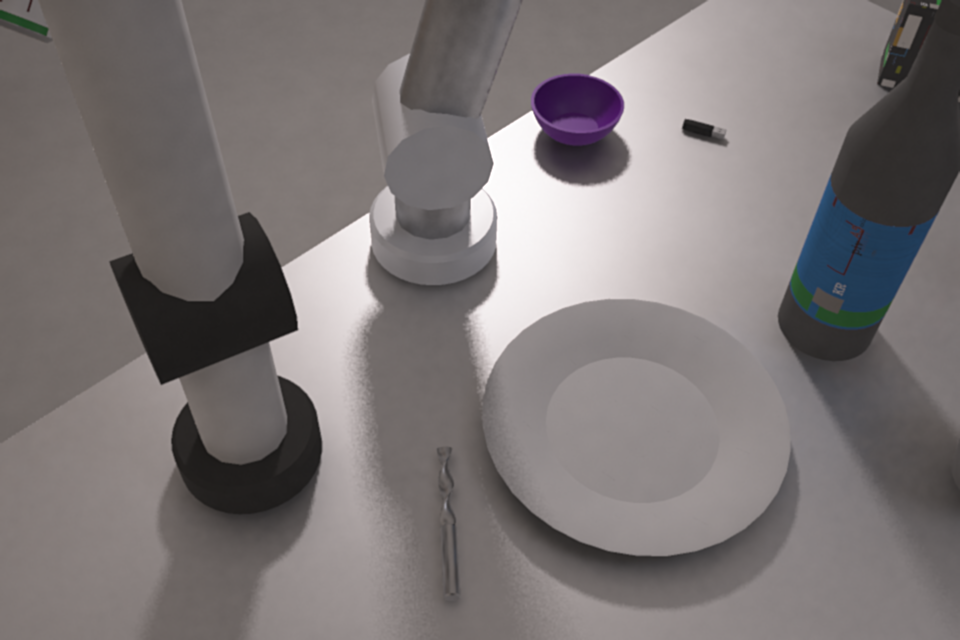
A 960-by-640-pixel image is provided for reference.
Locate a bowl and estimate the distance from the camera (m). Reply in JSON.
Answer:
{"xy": [577, 108], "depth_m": 0.971}

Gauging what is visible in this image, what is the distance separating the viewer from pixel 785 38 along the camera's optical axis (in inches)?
41.81

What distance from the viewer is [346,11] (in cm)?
229.2

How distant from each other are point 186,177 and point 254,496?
260 mm

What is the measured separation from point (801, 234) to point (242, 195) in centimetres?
127.2

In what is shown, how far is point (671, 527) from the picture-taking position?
0.68 m

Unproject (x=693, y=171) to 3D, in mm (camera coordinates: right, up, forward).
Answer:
(199, 138, 925)

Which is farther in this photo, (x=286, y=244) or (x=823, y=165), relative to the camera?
(x=286, y=244)

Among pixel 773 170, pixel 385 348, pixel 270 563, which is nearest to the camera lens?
pixel 270 563

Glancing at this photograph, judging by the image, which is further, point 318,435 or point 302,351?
point 302,351

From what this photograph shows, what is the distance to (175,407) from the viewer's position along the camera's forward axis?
74.8 cm

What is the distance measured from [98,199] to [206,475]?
1.37 m

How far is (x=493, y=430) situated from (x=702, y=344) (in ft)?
0.61

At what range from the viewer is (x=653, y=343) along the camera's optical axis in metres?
0.78

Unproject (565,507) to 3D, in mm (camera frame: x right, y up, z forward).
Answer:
(59, -129, 685)

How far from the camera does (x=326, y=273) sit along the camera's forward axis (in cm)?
83.7

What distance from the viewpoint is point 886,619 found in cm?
65.2

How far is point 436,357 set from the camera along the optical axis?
2.567ft

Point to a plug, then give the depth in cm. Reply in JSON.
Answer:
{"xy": [703, 129], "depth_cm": 95.1}
